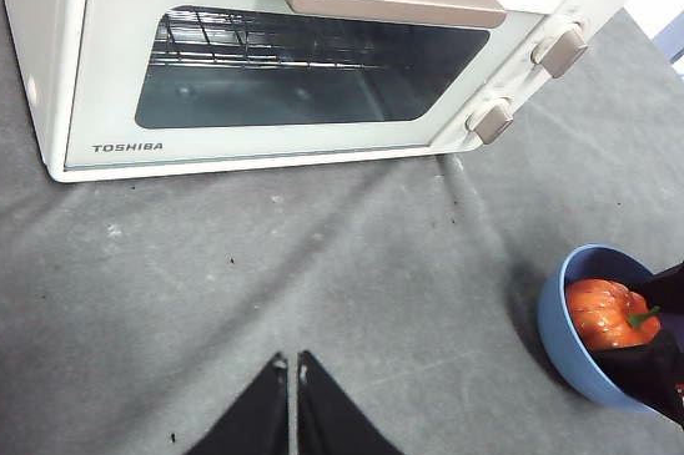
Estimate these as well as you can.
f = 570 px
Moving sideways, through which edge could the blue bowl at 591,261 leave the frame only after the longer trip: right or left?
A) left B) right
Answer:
A
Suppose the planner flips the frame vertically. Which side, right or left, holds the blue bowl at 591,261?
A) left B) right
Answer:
B
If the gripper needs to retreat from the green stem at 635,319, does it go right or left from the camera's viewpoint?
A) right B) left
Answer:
B
